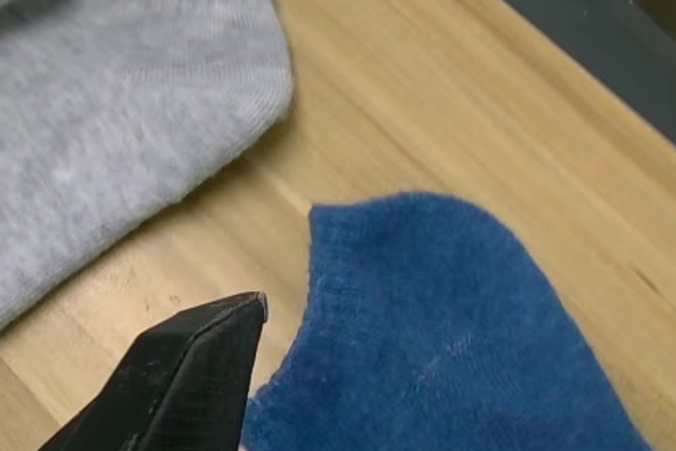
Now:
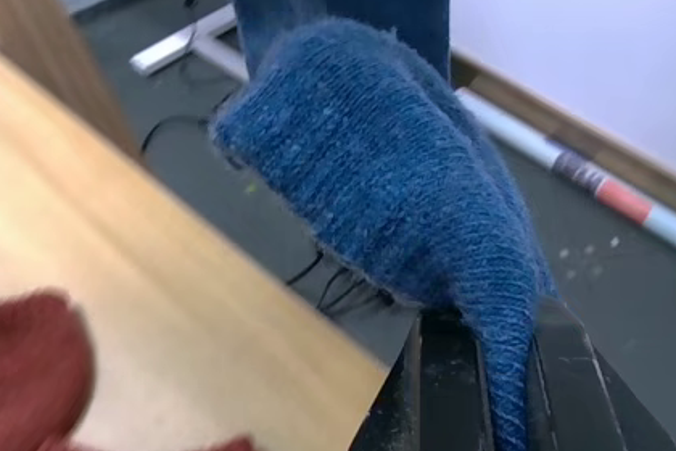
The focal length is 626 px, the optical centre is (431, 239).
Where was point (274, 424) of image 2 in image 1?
out of view
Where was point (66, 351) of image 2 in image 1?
out of view
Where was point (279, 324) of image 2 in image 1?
out of view
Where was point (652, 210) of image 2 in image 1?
out of view
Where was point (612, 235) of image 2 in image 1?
out of view
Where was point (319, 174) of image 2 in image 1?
moved
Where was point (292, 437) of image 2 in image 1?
out of view
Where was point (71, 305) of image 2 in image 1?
out of view
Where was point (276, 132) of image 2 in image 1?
moved
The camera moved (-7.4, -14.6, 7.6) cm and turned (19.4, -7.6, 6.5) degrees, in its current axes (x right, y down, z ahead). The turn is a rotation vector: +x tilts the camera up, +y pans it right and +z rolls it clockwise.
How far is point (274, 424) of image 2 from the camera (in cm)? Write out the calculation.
Match in image 1: out of view, so can't triangulate
Depth by eye ≈ 21.1 cm
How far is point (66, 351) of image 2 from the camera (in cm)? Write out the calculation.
Match in image 1: out of view, so can't triangulate
Depth by eye ≈ 22.6 cm
